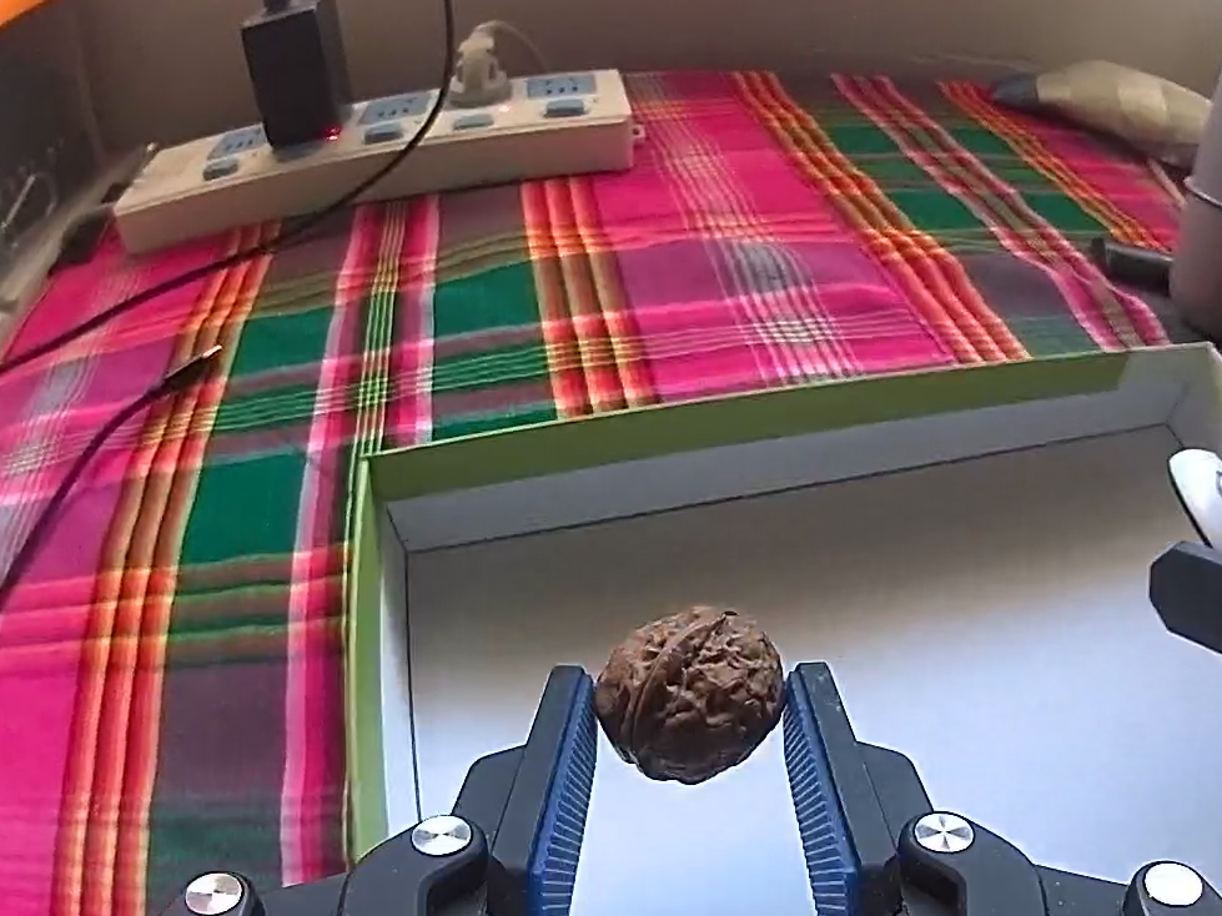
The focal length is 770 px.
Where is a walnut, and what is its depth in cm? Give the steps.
Location: (689, 693)
Edges: (609, 739), (774, 649)
Size in pixels = sqrt((774 - 609)**2 + (739 - 649)**2) = 188 px
True size ~ 2.9 cm
Depth = focal length * true size / size in pixels = 770 * 2.9 / 188 = 11.9 cm
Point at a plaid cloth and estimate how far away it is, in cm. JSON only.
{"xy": [149, 721], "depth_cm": 14.8}
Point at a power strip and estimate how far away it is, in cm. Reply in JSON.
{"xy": [558, 124], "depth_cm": 30.2}
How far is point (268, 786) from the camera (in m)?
0.142
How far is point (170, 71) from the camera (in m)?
0.364
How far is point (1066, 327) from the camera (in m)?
0.256
